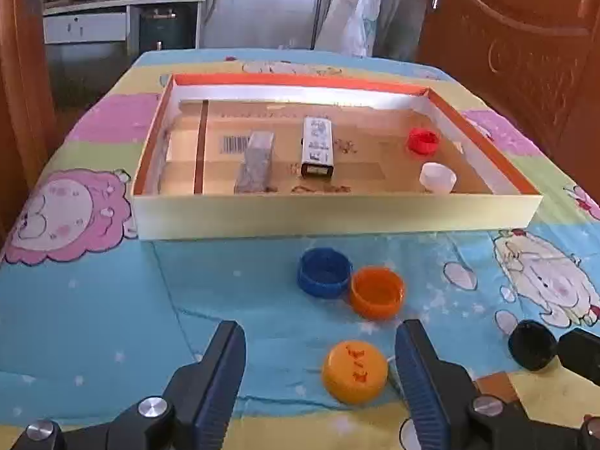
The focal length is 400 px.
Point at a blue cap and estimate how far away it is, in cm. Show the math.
Location: (325, 270)
Edge pixels: (297, 267), (349, 277)
Size in the image = sqrt((349 - 297)^2 + (277 - 267)^2) = 53 px
Physical size ≈ 3.0 cm
Depth = focal length * physical size / size in the image = 400 * 3.0 / 53 = 22.6 cm
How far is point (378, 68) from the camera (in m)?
0.608
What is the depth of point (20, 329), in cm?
15.6
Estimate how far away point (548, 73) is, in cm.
67.4
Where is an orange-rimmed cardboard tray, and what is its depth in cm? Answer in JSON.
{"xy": [206, 115], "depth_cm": 36.2}
